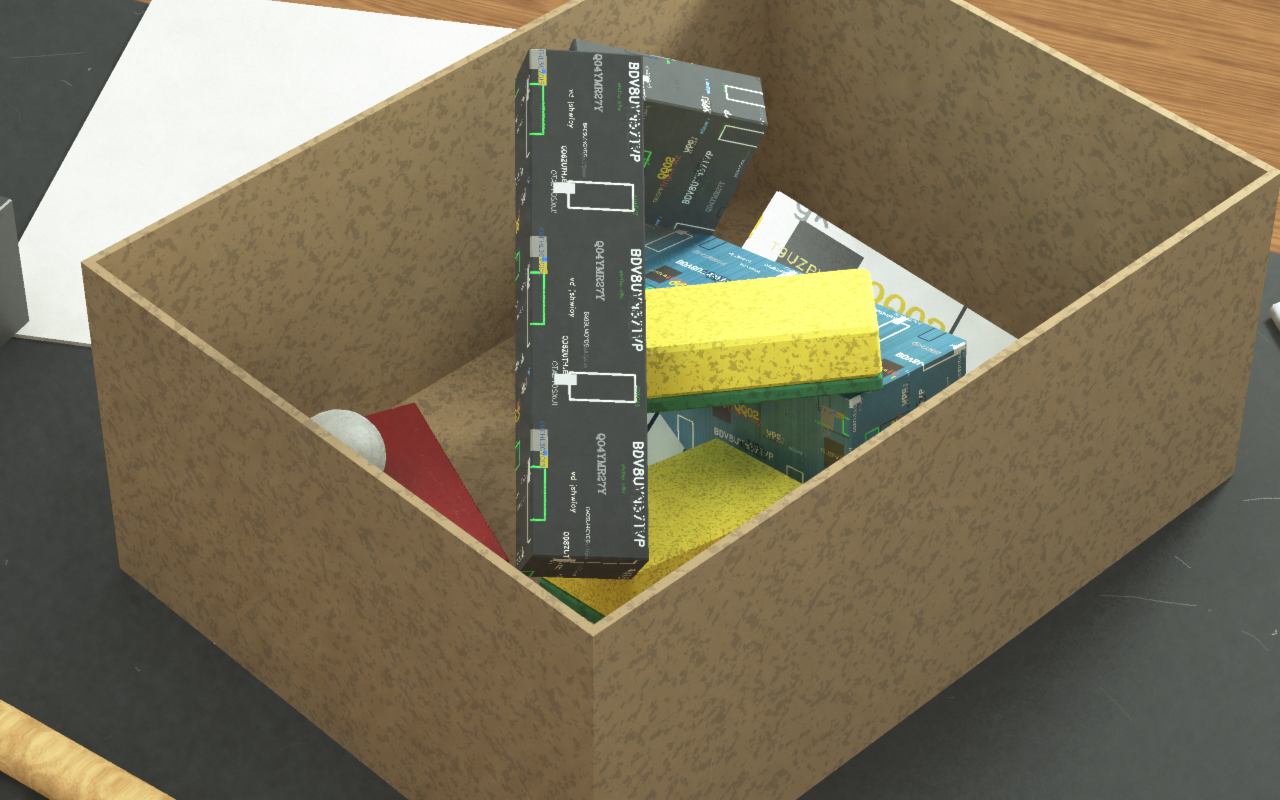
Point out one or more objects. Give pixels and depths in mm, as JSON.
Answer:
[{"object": "box", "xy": [580, 316], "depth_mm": 1304}]

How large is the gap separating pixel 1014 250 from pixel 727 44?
171 millimetres

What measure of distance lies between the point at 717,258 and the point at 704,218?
0.072ft

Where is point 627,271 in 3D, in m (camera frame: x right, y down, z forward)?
(-0.005, -0.050, 1.312)

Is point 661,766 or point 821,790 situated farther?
point 821,790

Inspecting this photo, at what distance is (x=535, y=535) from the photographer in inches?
50.31

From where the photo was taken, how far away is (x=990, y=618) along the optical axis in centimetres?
142.3

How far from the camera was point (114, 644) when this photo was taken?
1.441m

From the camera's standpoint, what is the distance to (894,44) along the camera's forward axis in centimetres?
155.7

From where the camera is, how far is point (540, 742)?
1.270 metres

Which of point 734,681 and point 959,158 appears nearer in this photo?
point 734,681

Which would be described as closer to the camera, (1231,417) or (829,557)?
(829,557)

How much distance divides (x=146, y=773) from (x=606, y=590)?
0.688ft

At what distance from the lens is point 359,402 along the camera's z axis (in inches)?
60.47

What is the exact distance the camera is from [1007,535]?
4.585ft

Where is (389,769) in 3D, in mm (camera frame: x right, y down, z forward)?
(-102, 150, 1374)

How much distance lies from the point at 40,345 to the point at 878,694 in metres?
0.458

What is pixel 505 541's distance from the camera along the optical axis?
58.56 inches
